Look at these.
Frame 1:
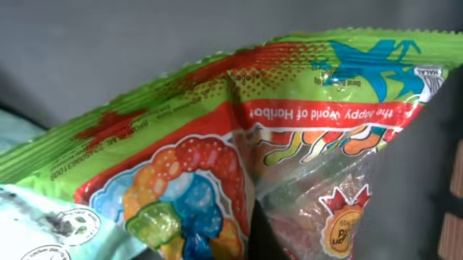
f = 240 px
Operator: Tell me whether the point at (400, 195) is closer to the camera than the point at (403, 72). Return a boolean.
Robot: false
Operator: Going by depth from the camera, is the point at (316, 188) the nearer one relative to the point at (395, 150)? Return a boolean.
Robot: true
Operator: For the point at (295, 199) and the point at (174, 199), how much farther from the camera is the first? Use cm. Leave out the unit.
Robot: 4.6
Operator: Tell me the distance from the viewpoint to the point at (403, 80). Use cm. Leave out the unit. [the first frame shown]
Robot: 10.1
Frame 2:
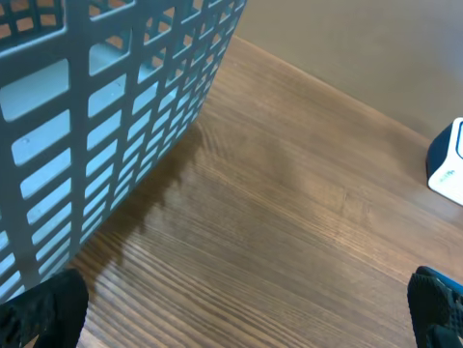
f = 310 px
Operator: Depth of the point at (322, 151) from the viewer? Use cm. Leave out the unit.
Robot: 48.2
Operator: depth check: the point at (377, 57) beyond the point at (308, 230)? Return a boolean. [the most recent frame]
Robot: true
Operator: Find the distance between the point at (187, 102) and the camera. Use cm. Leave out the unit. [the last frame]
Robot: 29.5
